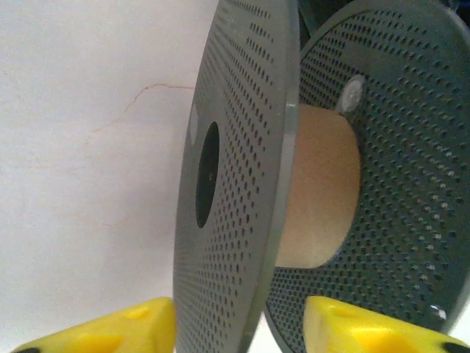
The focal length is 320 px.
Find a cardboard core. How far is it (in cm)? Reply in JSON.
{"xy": [323, 198], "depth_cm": 13.8}
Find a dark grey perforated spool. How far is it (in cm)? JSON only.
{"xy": [408, 260], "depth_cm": 11.2}
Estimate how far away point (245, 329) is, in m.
0.081
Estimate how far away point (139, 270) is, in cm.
25.0
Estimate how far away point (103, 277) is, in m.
0.243
